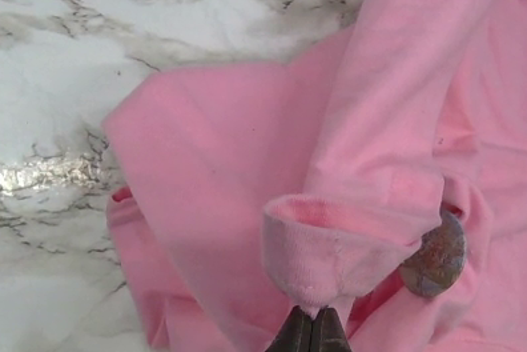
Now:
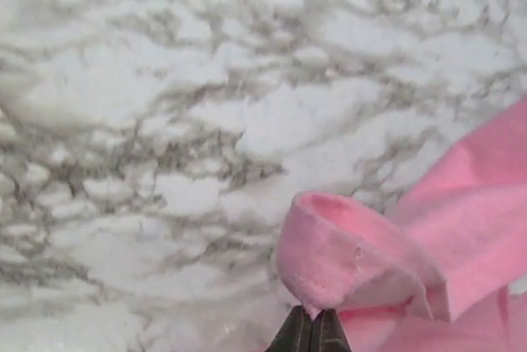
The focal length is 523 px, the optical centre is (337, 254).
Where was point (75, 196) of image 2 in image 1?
out of view
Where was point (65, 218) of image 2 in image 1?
out of view
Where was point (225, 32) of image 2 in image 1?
out of view
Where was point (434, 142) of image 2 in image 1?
out of view
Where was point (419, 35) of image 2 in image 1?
out of view
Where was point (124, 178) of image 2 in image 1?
out of view
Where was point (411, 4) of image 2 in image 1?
out of view
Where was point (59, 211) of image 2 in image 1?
out of view
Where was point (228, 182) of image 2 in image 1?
out of view
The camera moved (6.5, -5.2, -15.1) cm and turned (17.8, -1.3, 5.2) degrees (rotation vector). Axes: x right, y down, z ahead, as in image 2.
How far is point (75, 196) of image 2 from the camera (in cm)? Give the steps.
Same point in image 1: out of view, so can't triangulate
Depth ≈ 43.2 cm
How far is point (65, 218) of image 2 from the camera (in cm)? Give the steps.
Same point in image 1: out of view, so can't triangulate
Depth ≈ 42.5 cm
